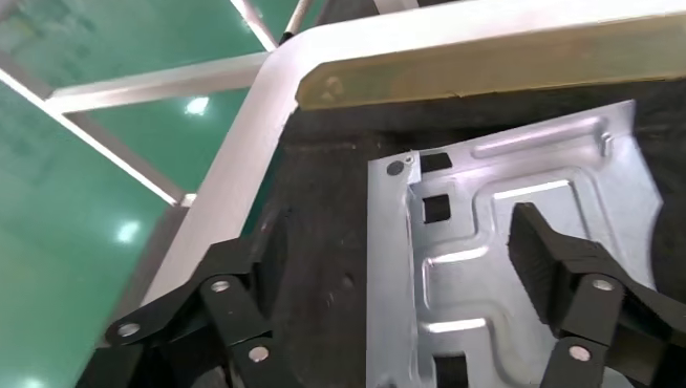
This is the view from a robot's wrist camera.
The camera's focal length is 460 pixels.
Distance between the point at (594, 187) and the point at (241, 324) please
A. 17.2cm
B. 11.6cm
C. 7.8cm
A.

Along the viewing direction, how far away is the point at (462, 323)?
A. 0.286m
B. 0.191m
B.

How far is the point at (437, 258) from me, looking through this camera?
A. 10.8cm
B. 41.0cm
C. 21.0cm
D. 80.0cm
C.

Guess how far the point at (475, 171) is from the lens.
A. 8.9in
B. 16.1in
A.

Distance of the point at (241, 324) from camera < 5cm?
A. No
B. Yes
A.

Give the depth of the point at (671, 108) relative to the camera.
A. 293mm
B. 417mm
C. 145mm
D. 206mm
D.

